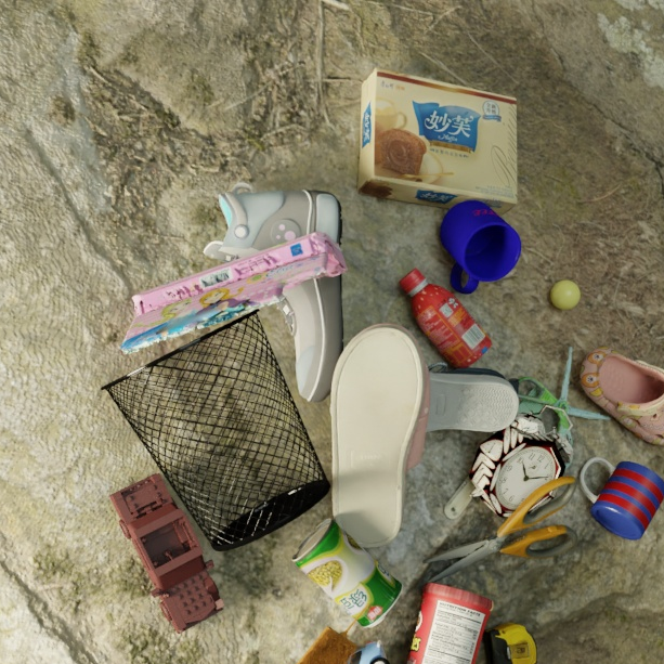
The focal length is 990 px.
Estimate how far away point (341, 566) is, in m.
1.118
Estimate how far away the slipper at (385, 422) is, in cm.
115.9
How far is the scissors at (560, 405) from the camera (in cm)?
132.5
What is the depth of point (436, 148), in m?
1.271
